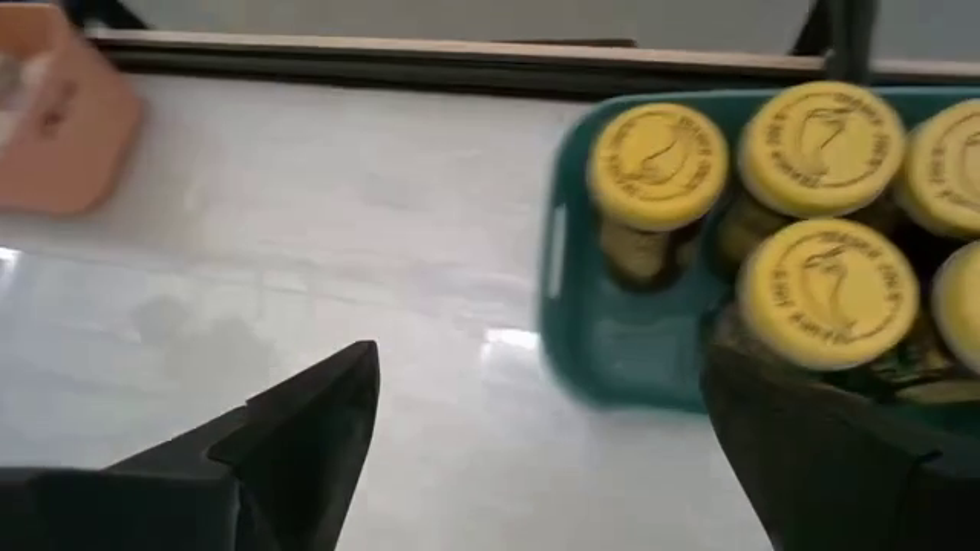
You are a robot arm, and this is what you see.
how much do we shift the wrist sideways to center the fingers on the teal bin located at column 620, row 335
Answer:
right by 5.8 cm
For alignment with the yellow lid located at column 659, row 166, would you move the gripper left or right?
Answer:
right
Distance and direction, both horizontal and vertical, from the gripper's aim to the yellow-lidded jar located at column 821, row 146?
Answer:
right by 10.4 cm; up by 3.8 cm
How far must I push the gripper forward so the fingertips line up with the yellow lid located at column 659, row 166?
Answer:
9.4 cm
